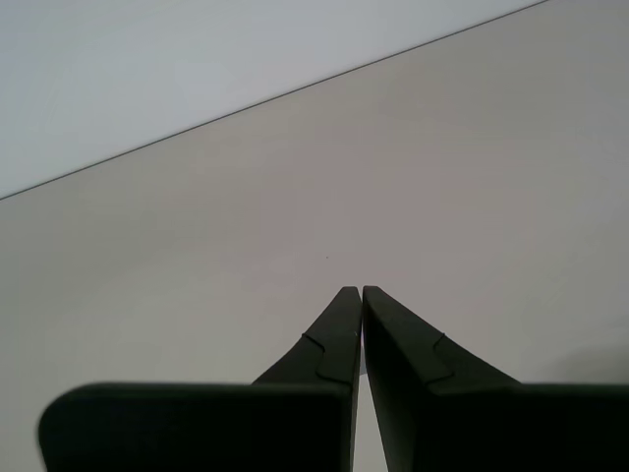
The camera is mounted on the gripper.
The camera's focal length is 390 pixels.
The camera sees the point at [604, 135] at a depth of 0.332m.
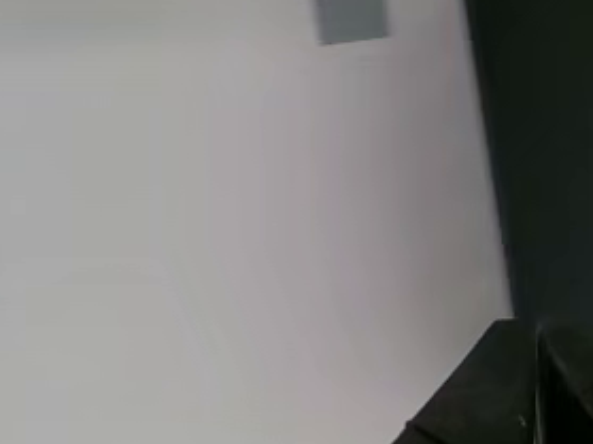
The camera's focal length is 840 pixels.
The camera sees the point at [258, 234] at a depth of 0.267m.
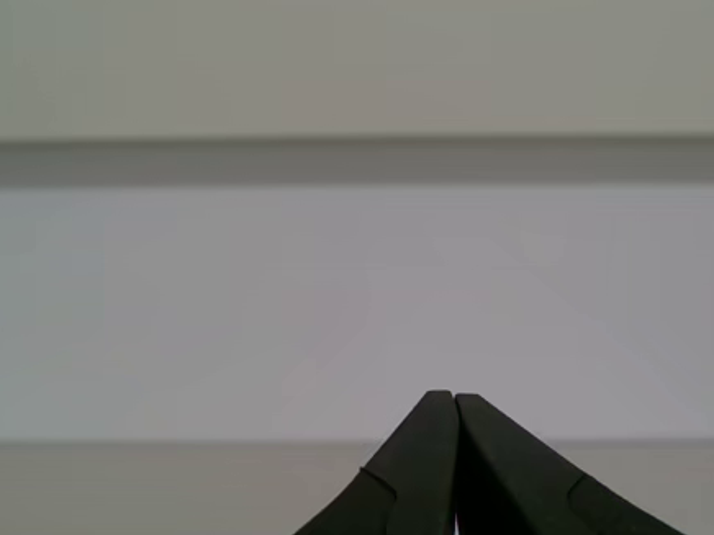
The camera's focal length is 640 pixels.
The camera sees the point at [400, 486] at a depth of 0.068m.
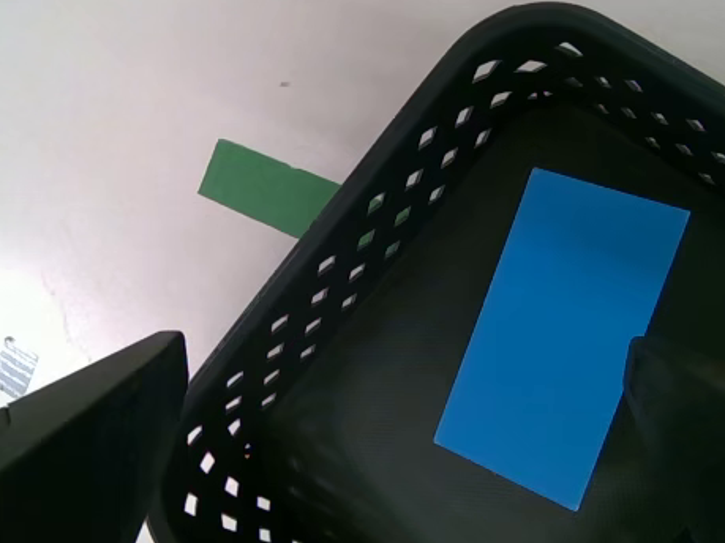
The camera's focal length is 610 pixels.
The camera sees the point at [383, 439] at a depth of 0.212m.
